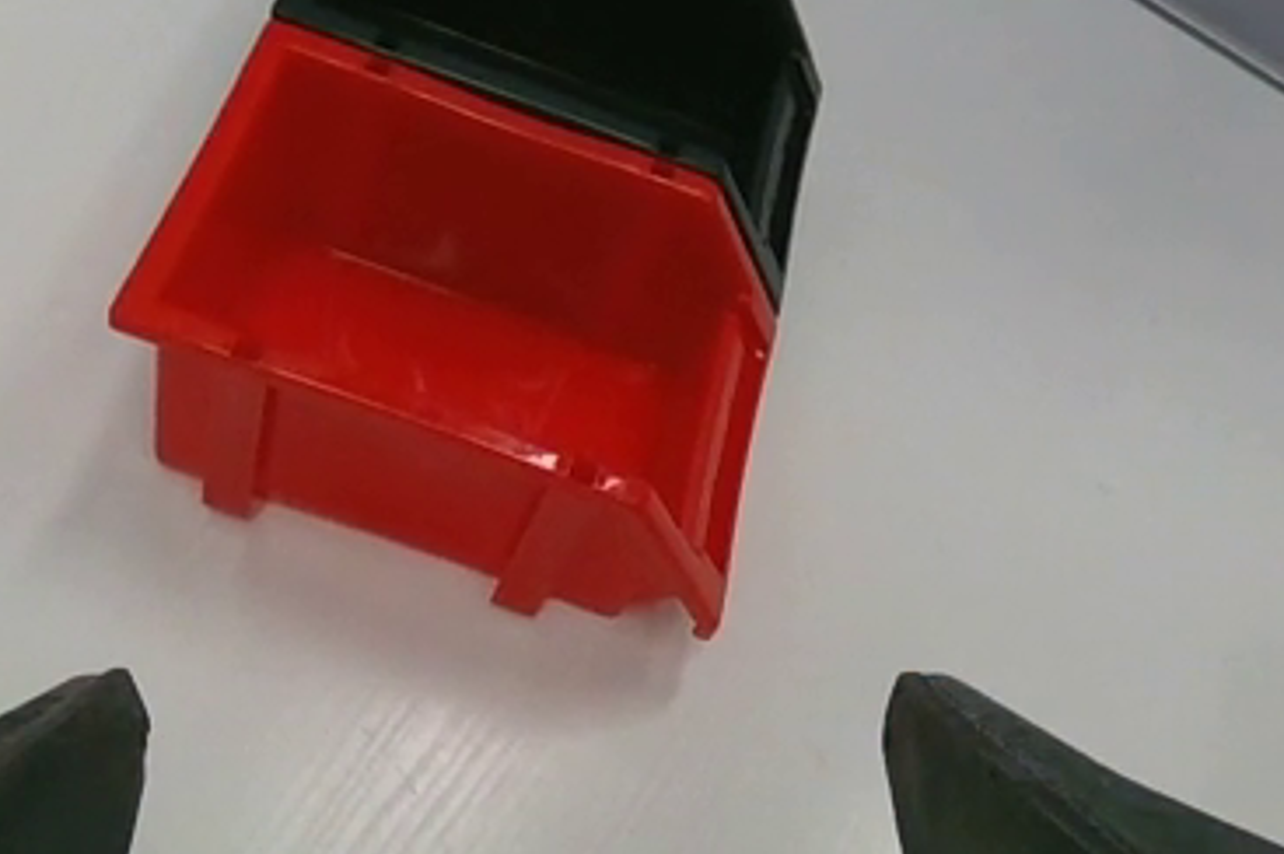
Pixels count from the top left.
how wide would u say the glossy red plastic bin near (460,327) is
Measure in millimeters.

129 millimeters

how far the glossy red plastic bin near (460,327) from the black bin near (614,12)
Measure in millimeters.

138 millimeters

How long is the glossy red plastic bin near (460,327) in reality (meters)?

0.183 meters

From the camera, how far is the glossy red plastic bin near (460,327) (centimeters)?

45.4 centimeters

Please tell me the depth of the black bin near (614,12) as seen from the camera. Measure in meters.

0.495 meters

